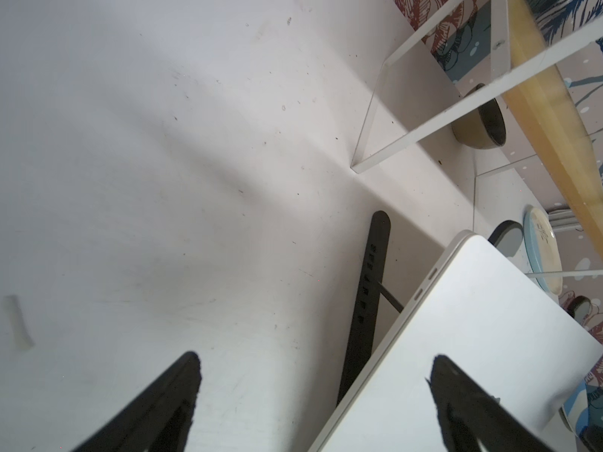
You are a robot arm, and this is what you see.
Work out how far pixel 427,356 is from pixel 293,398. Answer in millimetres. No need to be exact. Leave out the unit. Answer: 110
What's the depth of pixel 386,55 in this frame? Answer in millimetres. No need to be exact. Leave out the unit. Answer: 385
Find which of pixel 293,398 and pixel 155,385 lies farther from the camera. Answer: pixel 293,398
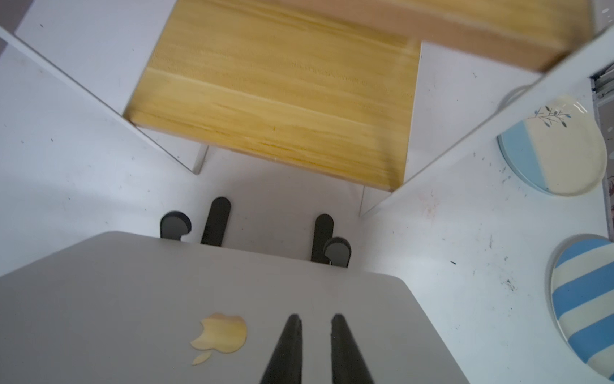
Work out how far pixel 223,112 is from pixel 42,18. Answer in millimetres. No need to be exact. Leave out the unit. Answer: 474
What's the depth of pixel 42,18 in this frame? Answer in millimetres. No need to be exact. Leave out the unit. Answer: 441
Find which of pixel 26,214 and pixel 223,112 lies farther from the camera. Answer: pixel 26,214
